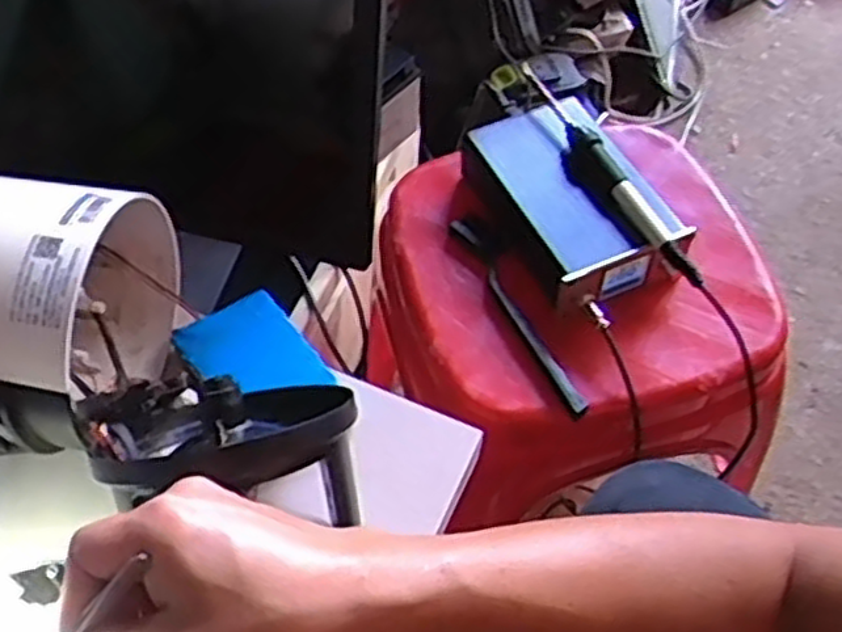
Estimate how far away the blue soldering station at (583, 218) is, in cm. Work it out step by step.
Edge pixels: (519, 113), (642, 285)
True size parallel to the image plane ≈ 15.3 cm
Size in the image = √((642 - 519)² + (285 - 113)²) = 211 px
Focal length ≈ 900 px
Depth = focal length · true size / size in the image = 900 · 15.3 / 211 = 65.3 cm
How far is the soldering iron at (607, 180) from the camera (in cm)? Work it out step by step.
Edge pixels: (524, 62), (692, 285)
True size parallel to the image plane ≈ 20.0 cm
Size in the image = √((692 - 524)² + (285 - 62)²) = 279 px
Depth = focal length · true size / size in the image = 900 · 20.0 / 279 = 64.5 cm
